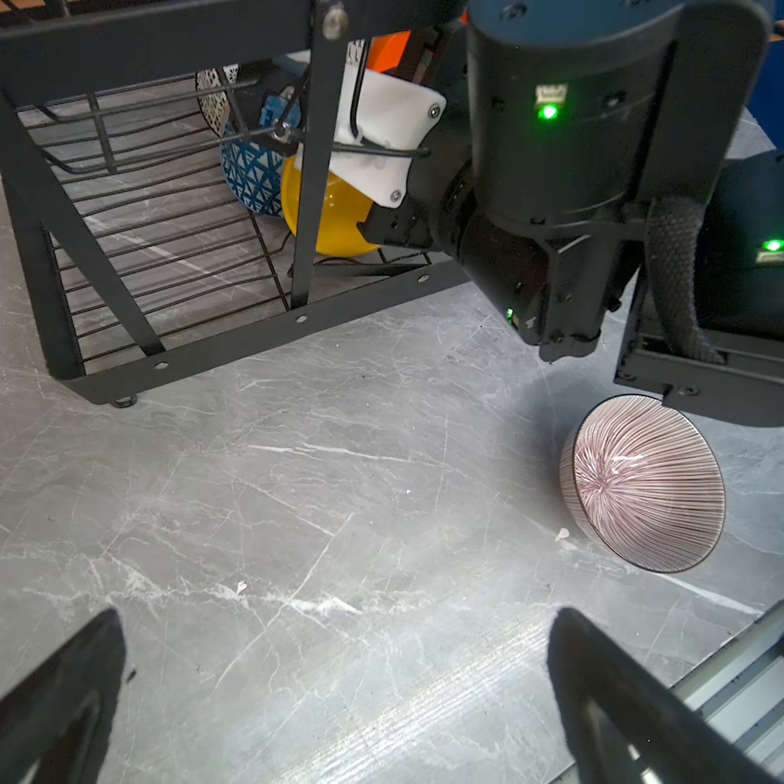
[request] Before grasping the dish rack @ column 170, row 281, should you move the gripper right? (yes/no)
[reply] No
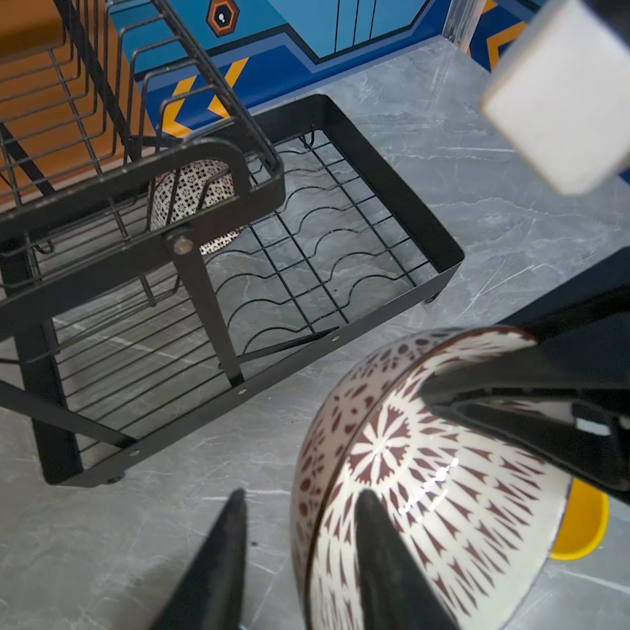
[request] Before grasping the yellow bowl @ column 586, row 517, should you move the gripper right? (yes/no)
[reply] Yes
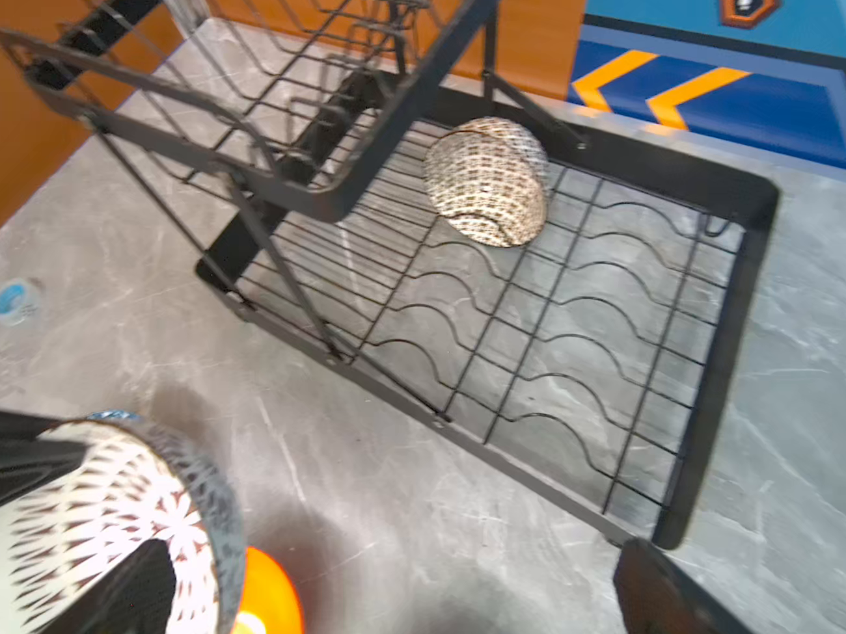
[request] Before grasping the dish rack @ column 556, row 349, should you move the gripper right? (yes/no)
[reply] Yes
